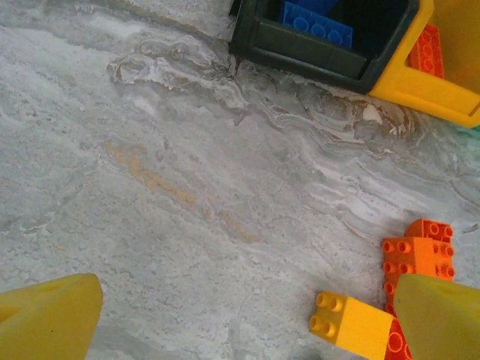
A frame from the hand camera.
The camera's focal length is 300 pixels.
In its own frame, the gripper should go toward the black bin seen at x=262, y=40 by 1.0 cm to the right and 7.1 cm up.
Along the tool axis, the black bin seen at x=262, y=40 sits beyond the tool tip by 16.1 cm.
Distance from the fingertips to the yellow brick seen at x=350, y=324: 13.1 cm.
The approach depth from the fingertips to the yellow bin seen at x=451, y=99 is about 19.1 cm.
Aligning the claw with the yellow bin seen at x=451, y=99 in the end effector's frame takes 17.6 cm to the right and 2.6 cm up.
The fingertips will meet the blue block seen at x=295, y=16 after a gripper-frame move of 3.9 cm to the right, 8.9 cm up and 20.5 cm forward.
